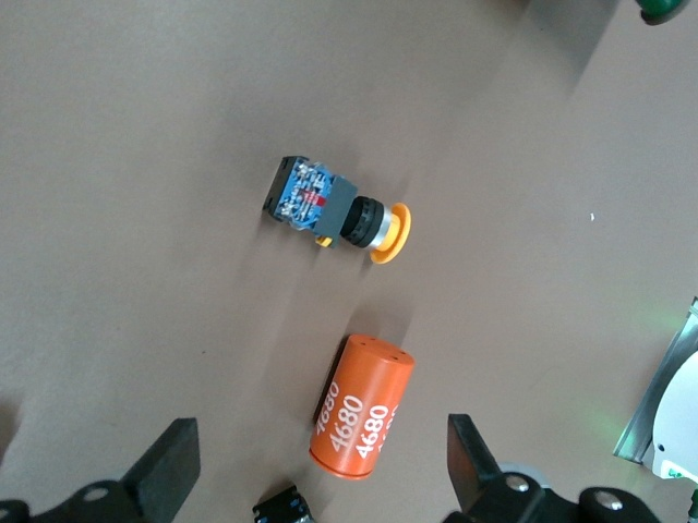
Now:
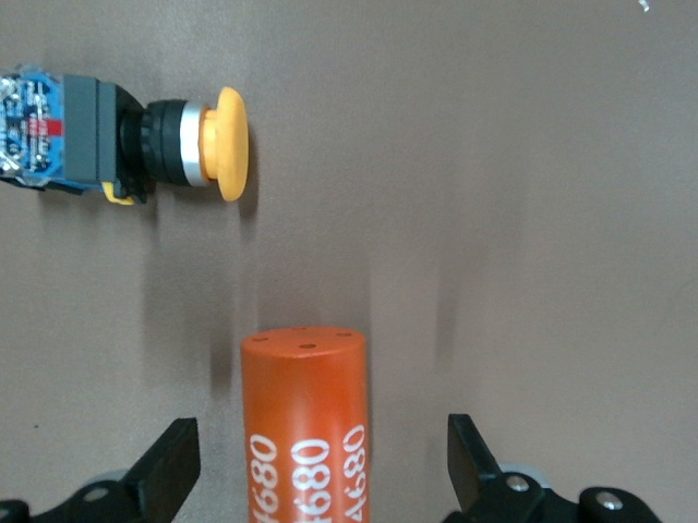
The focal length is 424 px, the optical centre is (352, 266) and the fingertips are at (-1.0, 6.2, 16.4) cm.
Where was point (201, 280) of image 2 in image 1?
[326, 293]
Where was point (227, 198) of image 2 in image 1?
[378, 262]
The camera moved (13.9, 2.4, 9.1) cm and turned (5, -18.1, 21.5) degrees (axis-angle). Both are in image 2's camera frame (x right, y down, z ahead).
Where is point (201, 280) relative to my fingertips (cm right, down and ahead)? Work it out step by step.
In image 1: (326, 293)
Lens distortion: small
Without the rotation = (326, 293) rotated by (-5, 18.1, -21.5) degrees = (479, 314)
Shift in x = 479 - 201 = 278 px
Pixels from centre = 479 - 352 = 127 px
Depth = (focal length * move right - pixels from centre * move ahead) / shift = (424 * 13.9 - 127 * 9.1) / 278 = (5893.6 - 1155.7) / 278 = 4737.9 / 278 = 17.0 cm
Right of the camera = (x - centre x) * depth / focal length = (201 - 352) * 17.0 / 424 = -6.1 cm
Down from the camera = (y - centre y) * depth / focal length = (280 - 266) * 17.0 / 424 = 0.6 cm
Offset = (right, down, depth) - fingertips = (-6.1, 0.6, 17.0) - (-1.0, 6.2, 16.4) = (-5.1, -5.6, 0.6) cm
Between the fingers? no
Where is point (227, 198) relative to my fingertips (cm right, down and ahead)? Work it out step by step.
In image 1: (378, 262)
Lens distortion: small
Without the rotation = (378, 262) rotated by (-5, 18.1, -21.5) degrees = (520, 263)
Shift in x = 520 - 227 = 293 px
Pixels from centre = 520 - 352 = 168 px
Depth = (focal length * move right - pixels from centre * move ahead) / shift = (424 * 13.9 - 168 * 9.1) / 293 = (5893.6 - 1528.8) / 293 = 4364.8 / 293 = 14.9 cm
Right of the camera = (x - centre x) * depth / focal length = (227 - 352) * 14.9 / 424 = -4.4 cm
Down from the camera = (y - centre y) * depth / focal length = (198 - 266) * 14.9 / 424 = -2.4 cm
Offset = (right, down, depth) - fingertips = (-4.4, -2.4, 14.9) - (-1.0, 6.2, 16.4) = (-3.4, -8.6, -1.5) cm
Between the fingers? no
